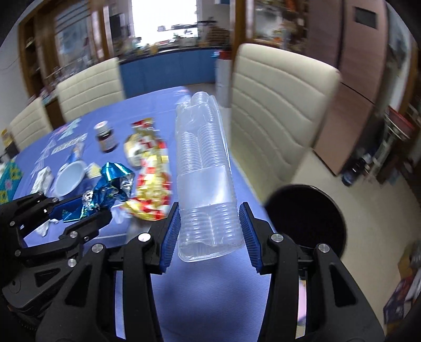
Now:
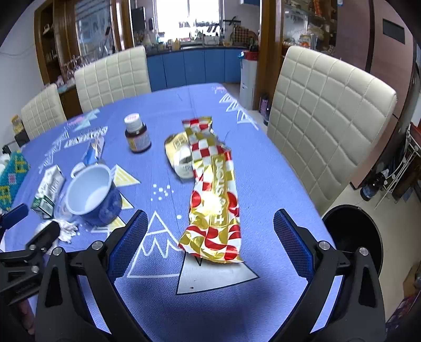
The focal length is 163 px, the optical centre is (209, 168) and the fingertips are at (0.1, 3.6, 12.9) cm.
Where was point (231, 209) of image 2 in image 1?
[165, 185]
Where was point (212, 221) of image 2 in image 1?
[152, 195]
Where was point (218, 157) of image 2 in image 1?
[156, 147]
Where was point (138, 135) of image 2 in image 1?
[106, 138]
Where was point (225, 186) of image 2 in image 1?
[161, 168]
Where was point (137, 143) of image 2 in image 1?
[106, 144]
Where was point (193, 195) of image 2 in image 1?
[138, 177]
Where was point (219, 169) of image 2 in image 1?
[157, 156]
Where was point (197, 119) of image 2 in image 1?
[140, 121]
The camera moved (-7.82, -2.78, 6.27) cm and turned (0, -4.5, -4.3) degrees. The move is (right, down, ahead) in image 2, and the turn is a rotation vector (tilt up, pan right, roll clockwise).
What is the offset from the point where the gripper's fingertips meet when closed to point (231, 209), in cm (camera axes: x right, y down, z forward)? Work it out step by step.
In image 1: (165, 185)
Lens distortion: small
Without the rotation = (165, 185) rotated by (0, 4.5, 4.3) degrees = (177, 182)
Parallax in x = 177 - 231 = -54 px
Pixels from centre = 177 - 209 = -32 px
Depth = (focal length · move right - pixels from centre · move ahead) / parallax = (163 · (-7.82) - (-32) · 6.27) / (-54) = (-1274.66 - (-200.64)) / (-54) = -1074.02 / (-54) = 19.9 cm
Right of the camera = (x - centre x) · depth / focal length = (231 - 209) · 19.9 / 163 = 2.7 cm
Down from the camera = (y - centre y) · depth / focal length = (209 - 168) · 19.9 / 163 = 5.0 cm
From the fingertips = (right, down, depth) - fingertips = (2.7, 5.0, 19.9) - (0.1, 3.6, 12.9) = (2.6, 1.4, 7.0) cm
Between the fingers? no
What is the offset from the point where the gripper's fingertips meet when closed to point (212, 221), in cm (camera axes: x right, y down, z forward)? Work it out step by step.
In image 1: (152, 195)
Lens distortion: too large to triangulate
Depth by eye ≈ 18.8 cm
Right of the camera ≈ 0.3 cm
Down from the camera ≈ 6.3 cm
From the fingertips = (right, down, depth) - fingertips = (0.3, 6.3, 18.8) - (0.1, 3.6, 12.9) = (0.2, 2.7, 5.9) cm
Between the fingers? no
